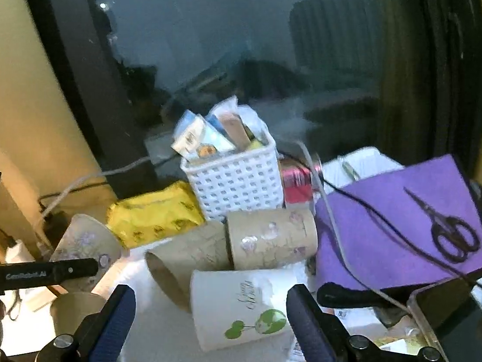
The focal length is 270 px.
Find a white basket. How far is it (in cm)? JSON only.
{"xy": [243, 180], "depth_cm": 28.1}
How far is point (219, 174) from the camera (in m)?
0.276
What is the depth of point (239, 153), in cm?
26.7
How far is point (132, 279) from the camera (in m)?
0.333
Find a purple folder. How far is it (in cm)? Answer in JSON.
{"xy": [383, 262], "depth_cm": 20.9}
